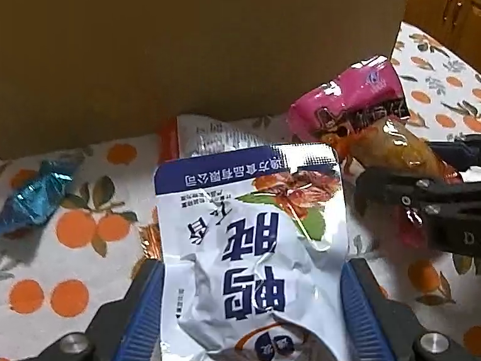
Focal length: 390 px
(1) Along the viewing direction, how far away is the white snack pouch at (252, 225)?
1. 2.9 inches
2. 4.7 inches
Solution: 2.
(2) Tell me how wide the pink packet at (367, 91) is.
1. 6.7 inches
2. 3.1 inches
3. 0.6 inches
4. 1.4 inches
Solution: 4.
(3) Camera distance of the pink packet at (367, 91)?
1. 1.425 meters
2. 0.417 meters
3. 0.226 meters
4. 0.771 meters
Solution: 3.
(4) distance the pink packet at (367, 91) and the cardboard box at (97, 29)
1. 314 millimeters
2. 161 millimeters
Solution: 2.
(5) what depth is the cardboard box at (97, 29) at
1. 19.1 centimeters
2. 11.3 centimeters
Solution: 1.
